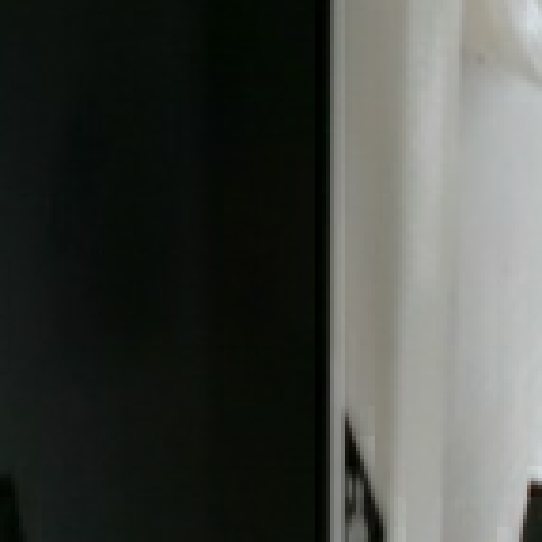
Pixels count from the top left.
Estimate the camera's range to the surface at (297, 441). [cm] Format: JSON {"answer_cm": 10.9}
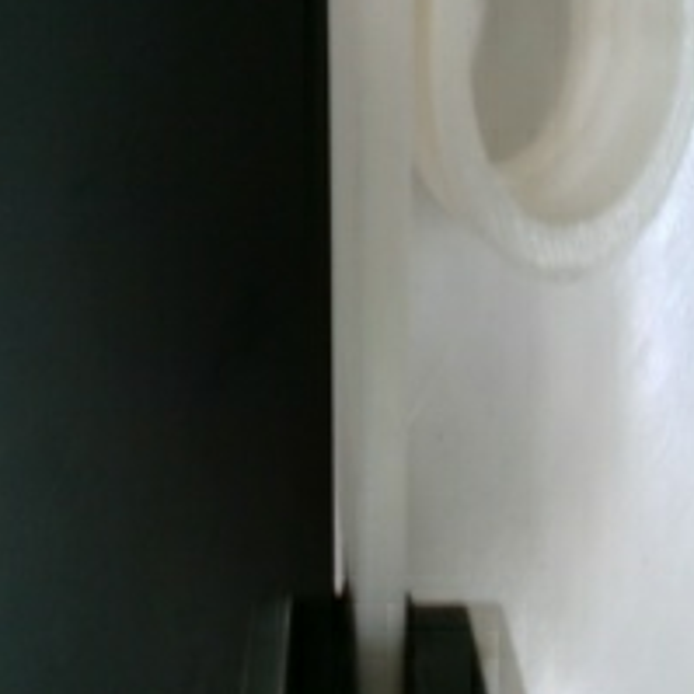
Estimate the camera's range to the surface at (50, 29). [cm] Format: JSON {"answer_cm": 9.1}
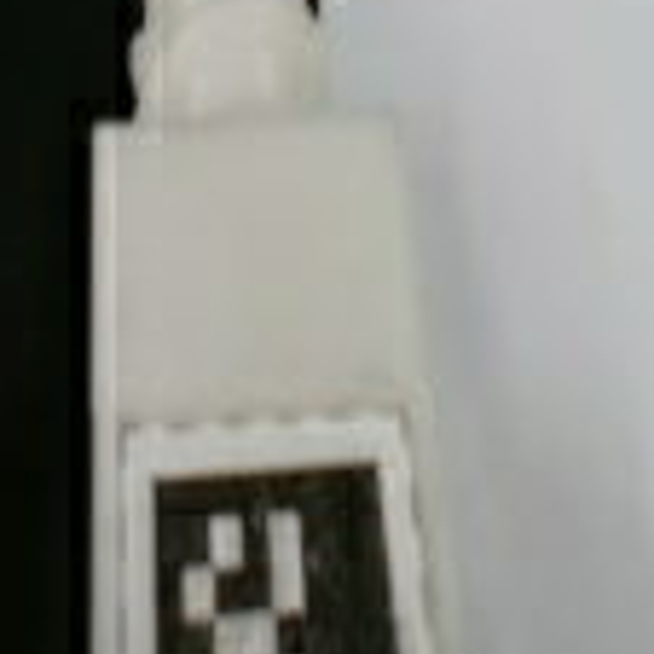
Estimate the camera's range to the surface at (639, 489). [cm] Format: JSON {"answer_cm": 11.9}
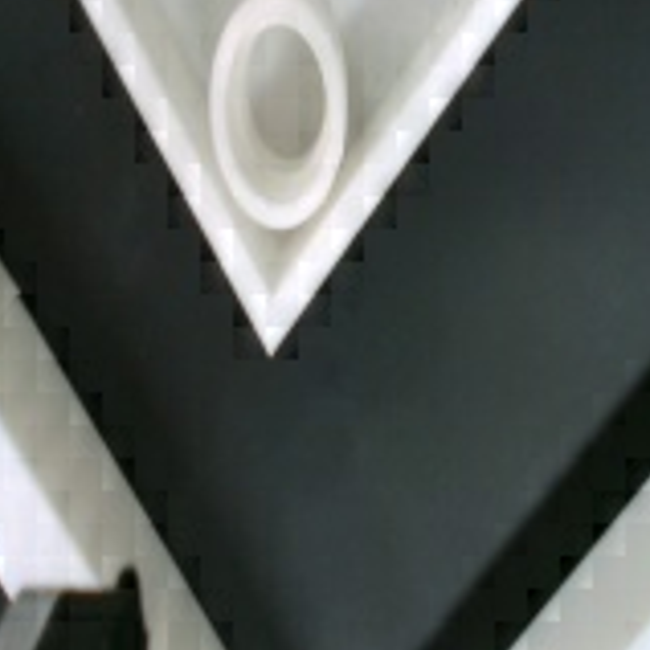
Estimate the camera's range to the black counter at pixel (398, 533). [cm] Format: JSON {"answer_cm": 20.9}
